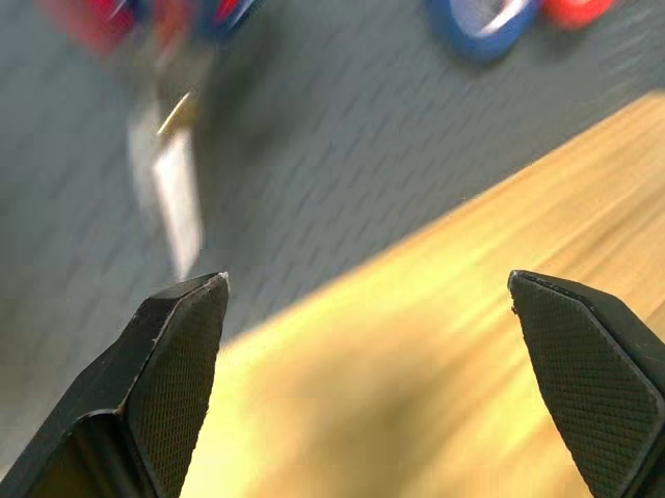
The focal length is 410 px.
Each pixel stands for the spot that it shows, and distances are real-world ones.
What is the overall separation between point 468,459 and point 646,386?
0.21 metres

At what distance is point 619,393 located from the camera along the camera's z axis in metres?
0.07

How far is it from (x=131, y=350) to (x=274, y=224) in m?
0.26

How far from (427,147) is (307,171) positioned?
120mm

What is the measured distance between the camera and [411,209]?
0.38m

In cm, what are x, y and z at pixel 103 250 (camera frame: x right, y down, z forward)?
(-14.4, 0.0, 25.7)

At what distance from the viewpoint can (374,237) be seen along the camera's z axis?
359mm

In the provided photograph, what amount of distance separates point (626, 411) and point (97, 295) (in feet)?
0.94

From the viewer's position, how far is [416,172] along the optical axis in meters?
0.37

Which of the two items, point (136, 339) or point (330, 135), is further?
point (330, 135)

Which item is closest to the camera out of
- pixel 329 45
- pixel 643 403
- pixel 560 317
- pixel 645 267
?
pixel 643 403

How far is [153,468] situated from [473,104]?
14.87 inches

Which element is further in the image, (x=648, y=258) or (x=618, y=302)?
(x=648, y=258)

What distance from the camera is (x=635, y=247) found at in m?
0.34

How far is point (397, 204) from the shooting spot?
0.37 meters

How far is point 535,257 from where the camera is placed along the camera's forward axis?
0.34 metres

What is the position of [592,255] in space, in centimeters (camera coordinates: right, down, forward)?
(21.8, 0.4, 34.2)

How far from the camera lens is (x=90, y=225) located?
0.806ft

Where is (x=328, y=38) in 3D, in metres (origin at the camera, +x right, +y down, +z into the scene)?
(-0.002, -0.140, 0.268)

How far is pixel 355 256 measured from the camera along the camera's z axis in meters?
0.35

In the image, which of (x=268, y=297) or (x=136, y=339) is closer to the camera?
(x=136, y=339)

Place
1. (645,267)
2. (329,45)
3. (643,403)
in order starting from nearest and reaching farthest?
(643,403), (329,45), (645,267)

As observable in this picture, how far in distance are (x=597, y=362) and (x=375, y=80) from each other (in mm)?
273
